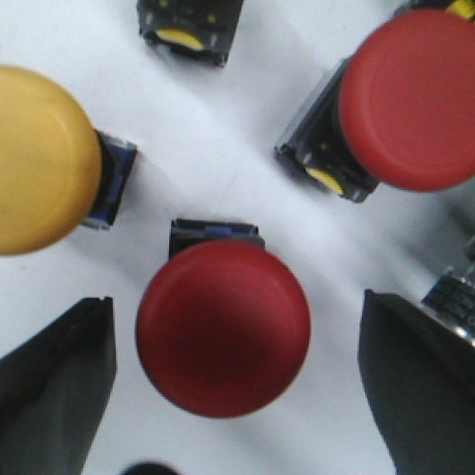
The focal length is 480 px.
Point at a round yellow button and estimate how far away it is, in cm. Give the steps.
Pixel: (11, 165)
Endpoints: (10, 67), (10, 253)
Size in pixels = 253 - 67 = 186 px
Physical size ≈ 3.7 cm
Distance = focal length · physical size / size in pixels = 480 · 3.7 / 186 = 9.5 cm
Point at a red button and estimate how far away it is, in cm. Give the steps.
Pixel: (222, 331)
Endpoints: (223, 240), (223, 417)
Size in pixels = 417 - 240 = 177 px
Physical size ≈ 3.8 cm
Distance = focal length · physical size / size in pixels = 480 · 3.8 / 177 = 10.3 cm
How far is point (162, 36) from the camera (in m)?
0.136
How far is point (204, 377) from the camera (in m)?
0.103
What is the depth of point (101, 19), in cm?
16.8
